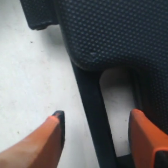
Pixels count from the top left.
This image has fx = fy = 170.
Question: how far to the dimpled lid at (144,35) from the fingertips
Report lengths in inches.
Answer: The gap is 2.6 inches.

